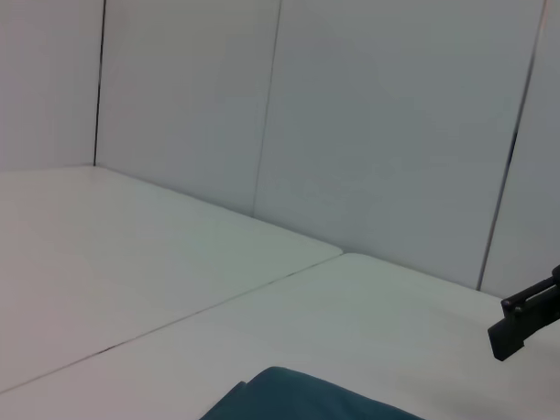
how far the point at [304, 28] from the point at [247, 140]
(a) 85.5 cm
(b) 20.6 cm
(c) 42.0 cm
b
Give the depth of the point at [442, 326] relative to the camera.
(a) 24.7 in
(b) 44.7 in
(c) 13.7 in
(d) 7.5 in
a
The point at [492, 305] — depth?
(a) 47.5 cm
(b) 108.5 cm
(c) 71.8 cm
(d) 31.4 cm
c
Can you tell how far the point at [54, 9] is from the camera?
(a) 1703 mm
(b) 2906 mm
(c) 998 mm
c
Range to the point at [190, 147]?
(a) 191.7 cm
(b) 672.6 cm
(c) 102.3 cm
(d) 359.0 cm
c
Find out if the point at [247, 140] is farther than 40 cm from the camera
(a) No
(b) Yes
b
